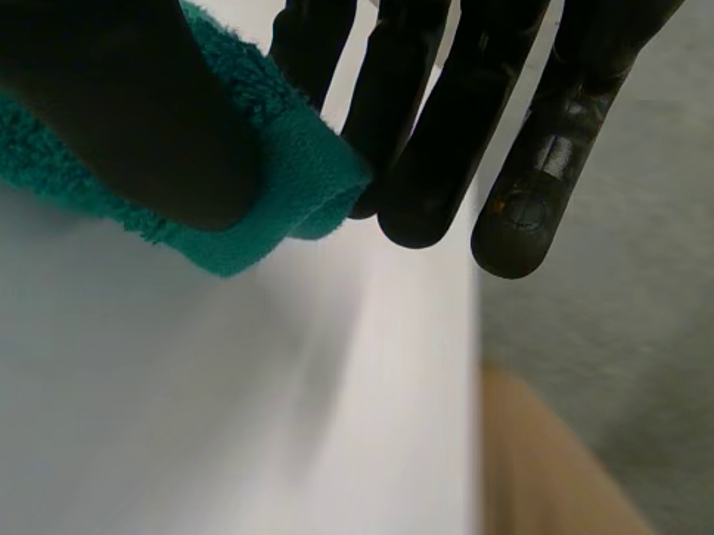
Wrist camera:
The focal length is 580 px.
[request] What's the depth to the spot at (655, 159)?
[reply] 25.2 inches
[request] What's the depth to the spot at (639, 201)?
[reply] 26.4 inches
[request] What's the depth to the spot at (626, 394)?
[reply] 33.6 inches
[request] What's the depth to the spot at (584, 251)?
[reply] 28.5 inches
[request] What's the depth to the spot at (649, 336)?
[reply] 30.8 inches
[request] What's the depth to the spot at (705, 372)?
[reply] 31.4 inches
